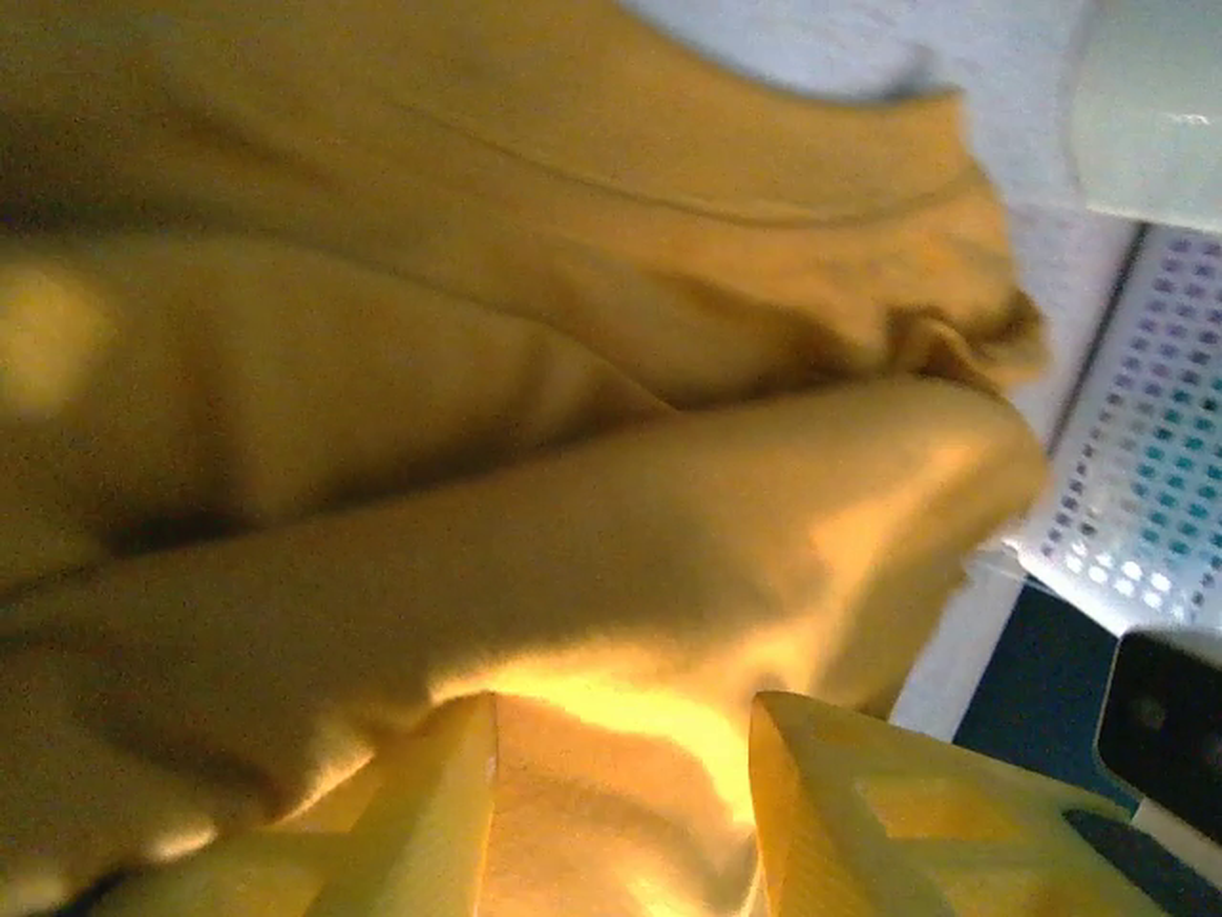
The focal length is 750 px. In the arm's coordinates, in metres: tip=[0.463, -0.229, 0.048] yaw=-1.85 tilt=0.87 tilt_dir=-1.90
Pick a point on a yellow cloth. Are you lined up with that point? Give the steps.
Yellow cloth: at (531, 335)
Where the gripper would land if lowered vertically: (581, 703)
Error right in the image ≈ 0.009 m (measured parallel to the ground, though from here the point appears left of the landing spot)
Error up in the image ≈ 0.044 m
Image right, in the arm's axes = (cos(yaw), sin(yaw)) = (cos(-1.85), sin(-1.85)) = (-0.276, -0.961)
Image up, in the arm's axes = (-sin(yaw), cos(yaw)) = (0.961, -0.276)
Move = error right * image right + error up * image up = 0.009 * (-0.276, -0.961) + 0.044 * (0.961, -0.276) = (0.040, -0.021) m
Target = tip + move = (0.463, -0.229) + (0.040, -0.021) = (0.503, -0.250) m
Length of the move = sqrt(0.040^2 + (-0.021)^2) = 0.045 m
Lined up (within 0.02 m)? 0.045 >= 0.02, so no
